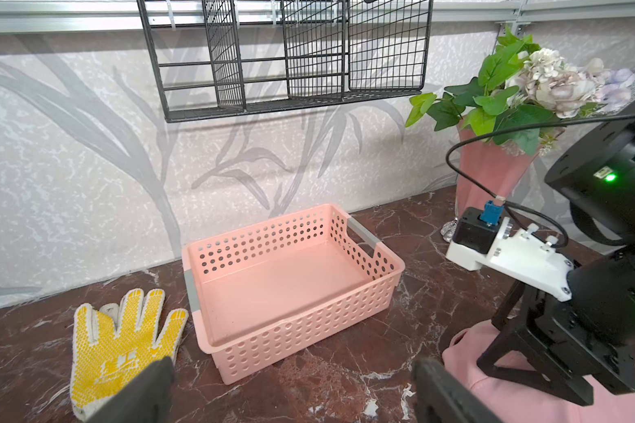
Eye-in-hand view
In which direction and by how much should the end effector translate sideways to align with the basket seen at (283,282) in inches?
=> That's 0.6 inches left.
how far is the yellow glove seen at (118,346) in front of gripper along the direction its pointing
Answer in inches.
=> 8.1 inches.
Compute the distance along the gripper's forward axis from the finger tips to the basket seen at (283,282). Answer in inches.
=> Close to 12.8 inches.
How far laterally do the gripper fingers have to travel to be aligned with the yellow glove seen at (118,346) in inches?
=> Roughly 9.6 inches left.
